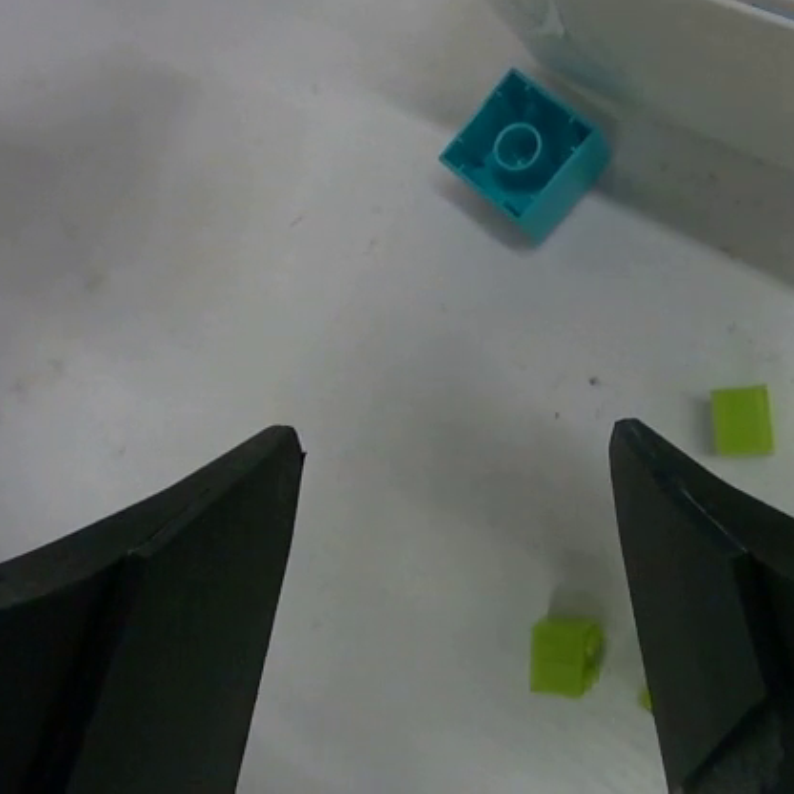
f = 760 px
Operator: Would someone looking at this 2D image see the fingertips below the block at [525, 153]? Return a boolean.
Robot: True
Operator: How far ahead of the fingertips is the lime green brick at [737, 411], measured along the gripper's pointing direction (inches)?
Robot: 0.7in
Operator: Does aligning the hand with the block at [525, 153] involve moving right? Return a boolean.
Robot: True
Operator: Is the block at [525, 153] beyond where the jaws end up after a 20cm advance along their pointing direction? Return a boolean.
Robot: False
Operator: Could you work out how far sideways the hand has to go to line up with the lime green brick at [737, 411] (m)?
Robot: Right by 0.065m
